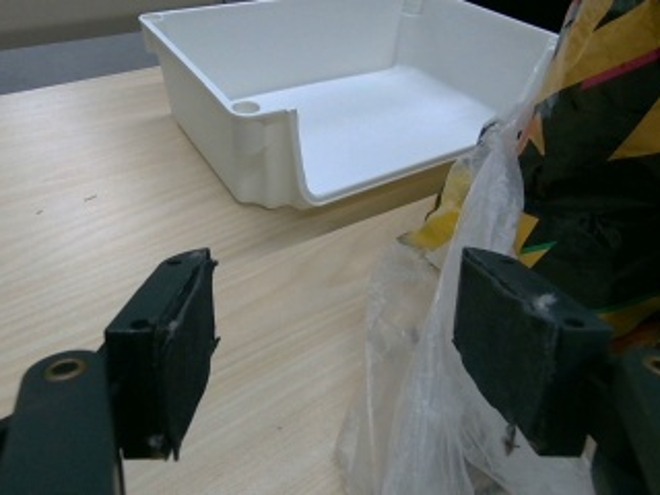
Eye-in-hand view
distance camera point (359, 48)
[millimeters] 469
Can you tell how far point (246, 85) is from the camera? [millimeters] 409
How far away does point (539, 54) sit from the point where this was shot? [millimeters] 379
